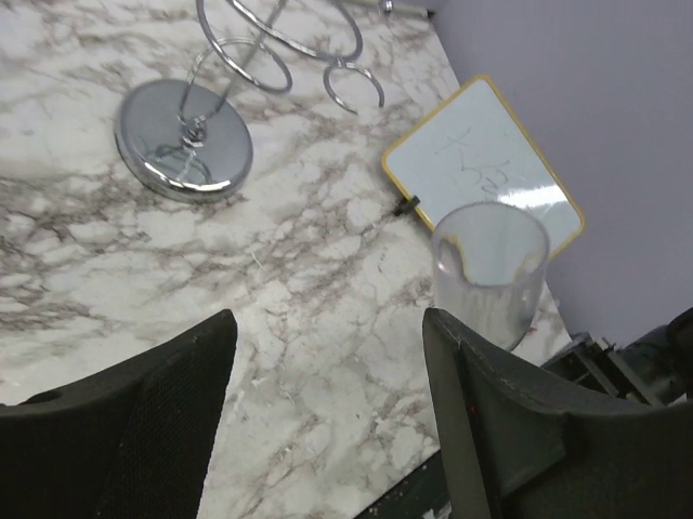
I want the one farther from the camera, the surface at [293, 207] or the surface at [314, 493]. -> The surface at [293, 207]
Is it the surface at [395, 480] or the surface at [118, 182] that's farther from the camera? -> The surface at [395, 480]
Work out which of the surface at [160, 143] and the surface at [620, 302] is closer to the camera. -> The surface at [160, 143]
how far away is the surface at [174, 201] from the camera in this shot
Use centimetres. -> 45 centimetres
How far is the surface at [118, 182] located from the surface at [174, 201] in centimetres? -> 6 centimetres
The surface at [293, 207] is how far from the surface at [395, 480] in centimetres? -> 35 centimetres
